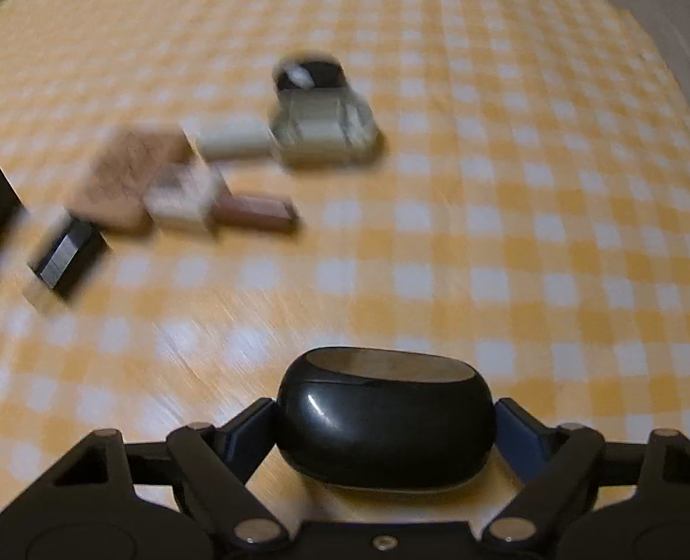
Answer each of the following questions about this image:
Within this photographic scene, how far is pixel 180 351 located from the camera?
0.677 feet

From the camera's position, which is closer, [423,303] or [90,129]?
[423,303]

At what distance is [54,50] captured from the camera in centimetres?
37.8

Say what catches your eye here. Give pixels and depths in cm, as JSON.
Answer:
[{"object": "black oval case", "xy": [385, 418], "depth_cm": 12.2}, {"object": "small bottle", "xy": [221, 202], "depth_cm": 23.2}, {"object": "wooden block", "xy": [128, 172], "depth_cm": 24.9}, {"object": "black plug", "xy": [66, 254], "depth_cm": 22.1}, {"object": "black round lid", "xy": [308, 73], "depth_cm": 28.5}]

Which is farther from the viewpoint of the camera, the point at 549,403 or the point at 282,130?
the point at 282,130

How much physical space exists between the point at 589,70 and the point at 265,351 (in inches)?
14.36

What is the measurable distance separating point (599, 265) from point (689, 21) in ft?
1.882

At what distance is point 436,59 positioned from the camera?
1.037 ft

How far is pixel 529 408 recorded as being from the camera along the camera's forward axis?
184 mm

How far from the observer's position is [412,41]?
1.085 feet

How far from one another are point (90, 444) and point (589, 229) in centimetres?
26.3

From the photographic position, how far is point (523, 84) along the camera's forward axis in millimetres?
303

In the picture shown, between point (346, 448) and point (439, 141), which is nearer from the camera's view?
point (346, 448)

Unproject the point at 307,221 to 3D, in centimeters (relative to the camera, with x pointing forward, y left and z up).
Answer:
(24.1, 2.1, 3.2)

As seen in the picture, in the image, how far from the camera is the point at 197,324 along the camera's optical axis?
214mm

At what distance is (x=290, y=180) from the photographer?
257 mm

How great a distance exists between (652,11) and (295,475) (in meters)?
0.696

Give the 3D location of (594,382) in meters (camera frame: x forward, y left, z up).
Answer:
(0.188, -0.124, -0.051)
